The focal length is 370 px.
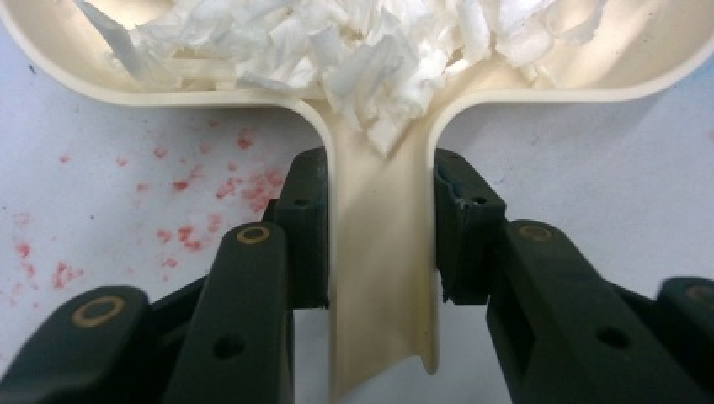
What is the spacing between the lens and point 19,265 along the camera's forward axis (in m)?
0.116

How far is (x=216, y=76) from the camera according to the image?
0.093 meters

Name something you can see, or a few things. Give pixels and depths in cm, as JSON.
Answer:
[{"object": "cream dustpan", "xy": [383, 278], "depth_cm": 10.1}]

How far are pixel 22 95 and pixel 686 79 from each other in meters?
0.199

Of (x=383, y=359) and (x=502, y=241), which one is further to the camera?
(x=383, y=359)

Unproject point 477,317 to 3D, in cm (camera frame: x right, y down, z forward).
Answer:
(4.0, 3.8, 12.1)

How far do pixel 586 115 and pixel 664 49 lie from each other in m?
0.023

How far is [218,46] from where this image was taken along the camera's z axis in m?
0.091

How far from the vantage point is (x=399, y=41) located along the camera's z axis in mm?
89

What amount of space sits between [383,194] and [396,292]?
0.027 m

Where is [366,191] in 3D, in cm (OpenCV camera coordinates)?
(0.2, -0.3, 10.0)

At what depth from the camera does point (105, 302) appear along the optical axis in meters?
0.057

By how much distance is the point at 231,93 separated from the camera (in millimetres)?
90

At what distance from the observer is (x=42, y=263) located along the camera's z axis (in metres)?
0.116

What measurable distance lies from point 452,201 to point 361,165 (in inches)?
1.12

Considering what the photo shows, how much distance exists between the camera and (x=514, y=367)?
0.230 feet

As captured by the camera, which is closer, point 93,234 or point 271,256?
point 271,256

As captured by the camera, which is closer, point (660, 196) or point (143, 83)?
point (143, 83)
